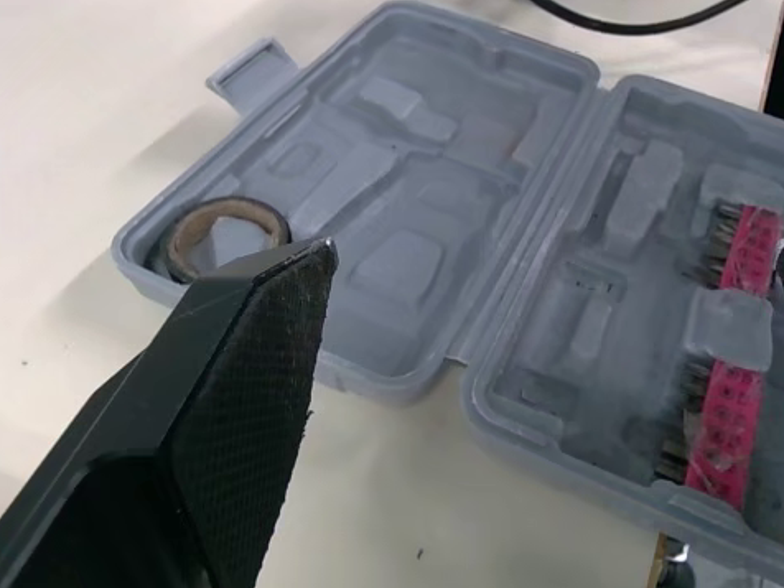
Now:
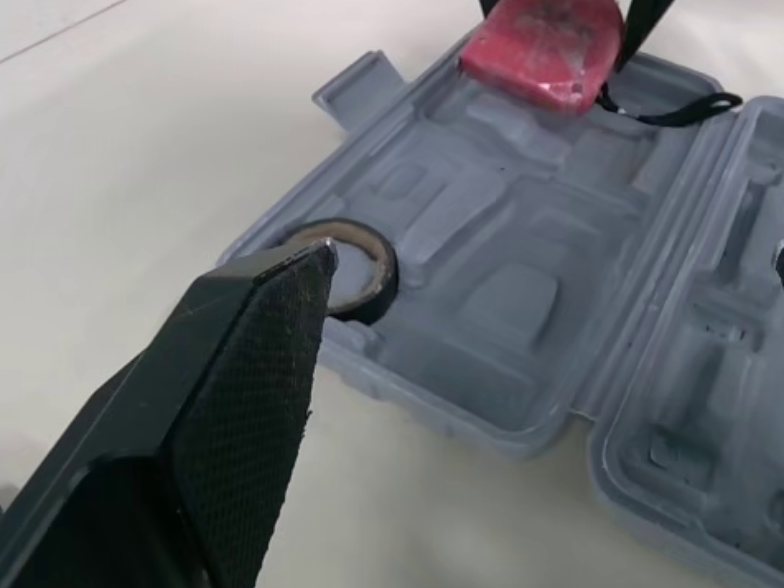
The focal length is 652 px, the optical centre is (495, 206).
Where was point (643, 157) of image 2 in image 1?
[522, 132]
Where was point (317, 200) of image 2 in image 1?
[213, 179]
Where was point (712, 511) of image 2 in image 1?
[572, 436]
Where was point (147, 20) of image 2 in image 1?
[37, 9]
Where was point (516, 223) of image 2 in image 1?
[404, 195]
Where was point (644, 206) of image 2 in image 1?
[522, 177]
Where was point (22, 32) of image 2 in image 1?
out of view
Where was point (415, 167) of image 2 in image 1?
[309, 147]
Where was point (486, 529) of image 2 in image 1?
[371, 464]
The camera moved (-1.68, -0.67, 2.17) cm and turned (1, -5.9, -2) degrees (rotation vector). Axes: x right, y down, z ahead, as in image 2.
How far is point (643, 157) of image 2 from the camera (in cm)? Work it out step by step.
In image 1: (522, 132)
Lens distortion: small
With the camera's turn undone = (522, 132) rotated by (-1, 5.9, 2) degrees = (592, 145)
Parallax in x = 592 - 643 = -51 px
Pixels from centre = 592 - 495 = 97 px
Depth = (focal length · move right - pixels from centre · move ahead) / parallax = (652 · (-1.68) - 97 · 2.17) / (-51) = (-1095.36 - 210.49) / (-51) = -1305.85 / (-51) = 25.6 cm
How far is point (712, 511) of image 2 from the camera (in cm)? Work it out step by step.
In image 1: (572, 436)
Lens distortion: small
With the camera's turn undone = (572, 436) rotated by (-1, 5.9, 2) degrees = (633, 457)
Parallax in x = 633 - 712 = -79 px
Pixels from centre = 633 - 495 = 138 px
Depth = (focal length · move right - pixels from centre · move ahead) / parallax = (652 · (-1.68) - 138 · 2.17) / (-79) = (-1095.36 - 299.46) / (-79) = -1394.82 / (-79) = 17.7 cm
